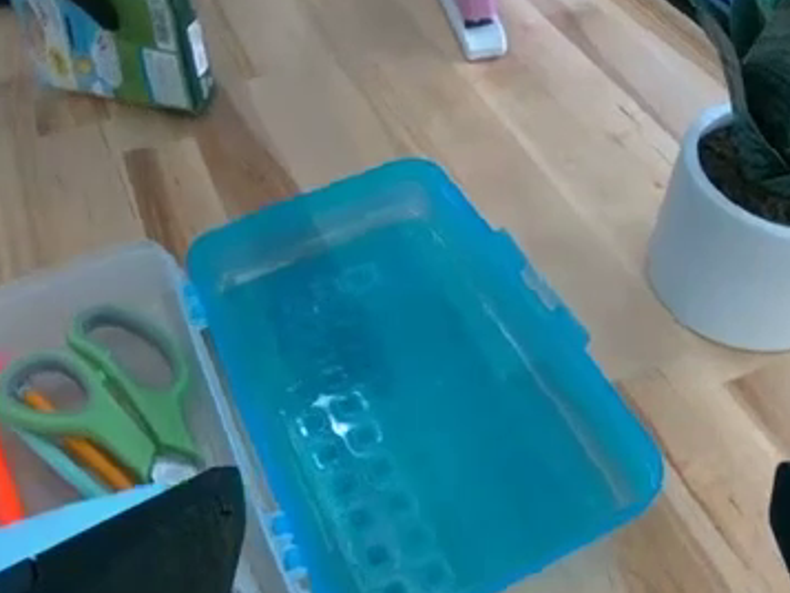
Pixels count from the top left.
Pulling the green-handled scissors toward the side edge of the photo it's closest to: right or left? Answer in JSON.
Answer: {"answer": "left"}
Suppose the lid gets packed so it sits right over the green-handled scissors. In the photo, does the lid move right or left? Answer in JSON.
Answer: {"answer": "left"}
